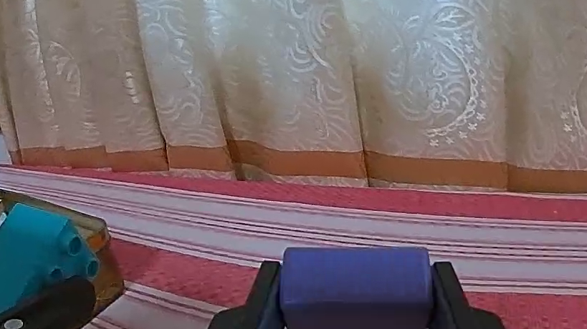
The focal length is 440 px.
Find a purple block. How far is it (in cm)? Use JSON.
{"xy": [346, 301], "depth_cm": 10.4}
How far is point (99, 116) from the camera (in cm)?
50.8
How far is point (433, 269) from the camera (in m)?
0.11
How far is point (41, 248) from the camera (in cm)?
13.5
